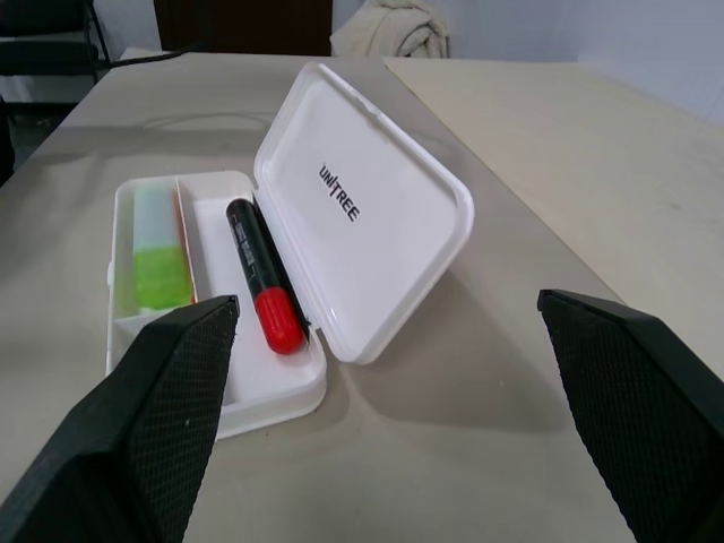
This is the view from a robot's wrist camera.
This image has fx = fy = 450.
How about the red marker near (273,302), does it exceed 1.2 inches across? Yes or no?
=> no
